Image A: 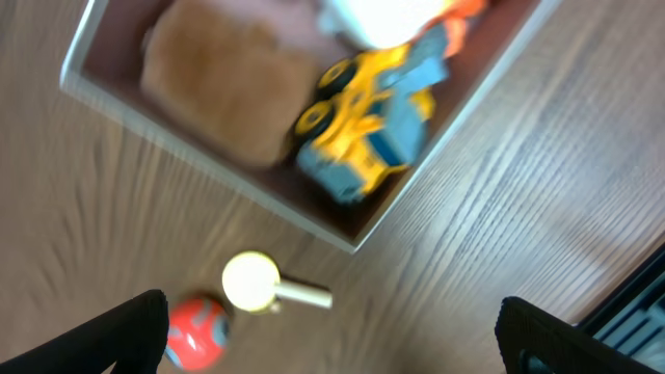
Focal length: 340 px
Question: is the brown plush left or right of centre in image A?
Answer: Left

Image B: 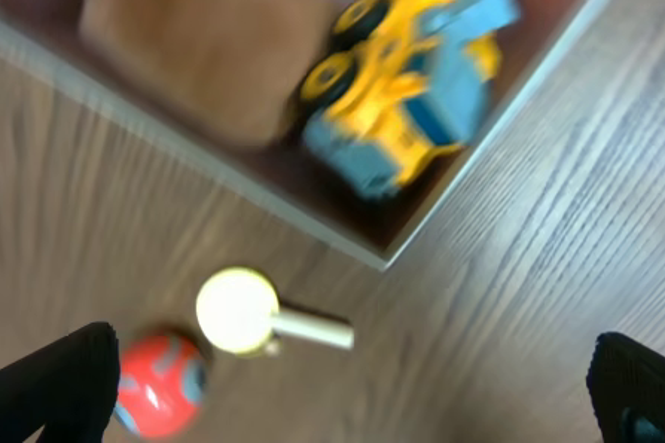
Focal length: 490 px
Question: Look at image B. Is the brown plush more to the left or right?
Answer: Left

